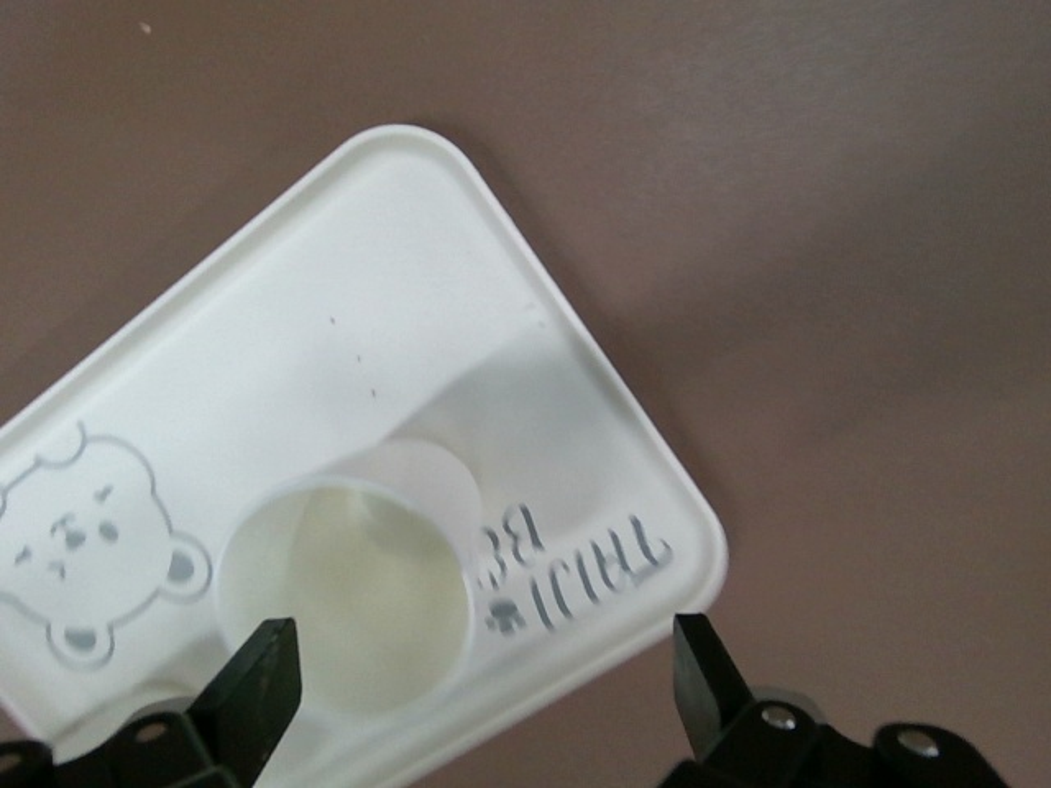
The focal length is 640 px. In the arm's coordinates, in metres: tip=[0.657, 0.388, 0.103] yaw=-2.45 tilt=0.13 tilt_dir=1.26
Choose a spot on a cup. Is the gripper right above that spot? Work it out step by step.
Cup: at (352, 550)
Going straight down, the gripper lands at: (525, 501)
Error right in the image ≈ -0.067 m
Error up in the image ≈ -0.017 m
Image right, in the arm's axes = (cos(yaw), sin(yaw)) = (cos(-2.45), sin(-2.45)) = (-0.770, -0.638)
Image up, in the arm's axes = (-sin(yaw), cos(yaw)) = (0.638, -0.770)
Move = error right × image right + error up × image up = -0.067 × (-0.770, -0.638) + (-0.017) × (0.638, -0.770) = (0.041, 0.056) m
Goal = tip + move = (0.657, 0.388) + (0.041, 0.056) = (0.698, 0.444) m
Length of the move = √(0.041² + 0.056²) = 0.069 m
Lined up (within 0.02 m)? 0.069 ≥ 0.02, so no
